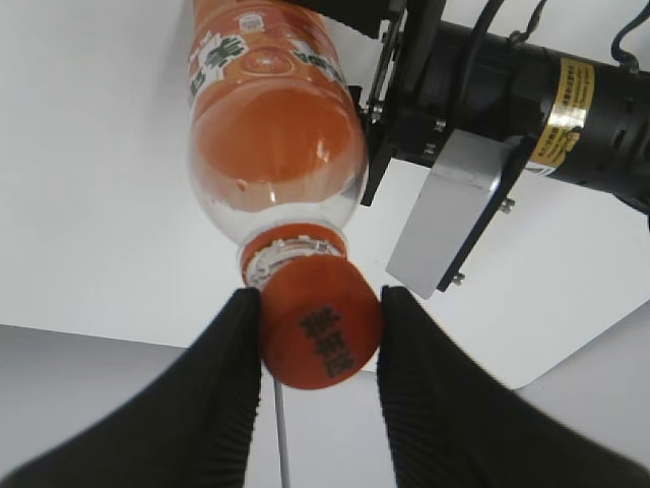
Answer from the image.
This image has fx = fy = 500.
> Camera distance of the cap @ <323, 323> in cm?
~10.6 cm
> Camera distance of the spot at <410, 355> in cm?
~8.9 cm
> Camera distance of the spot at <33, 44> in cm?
~29.6 cm
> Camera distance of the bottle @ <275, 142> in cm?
~14.2 cm
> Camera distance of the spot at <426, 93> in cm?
~20.8 cm
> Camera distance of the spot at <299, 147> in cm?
~14.3 cm
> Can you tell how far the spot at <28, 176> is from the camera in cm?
~35.3 cm
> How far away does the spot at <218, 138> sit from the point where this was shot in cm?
~14.6 cm
